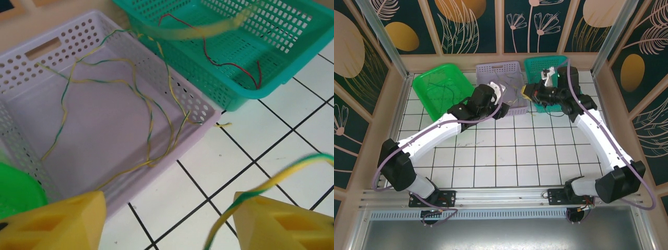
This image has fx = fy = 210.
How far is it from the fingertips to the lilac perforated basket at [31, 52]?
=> Approximately 41.2 centimeters
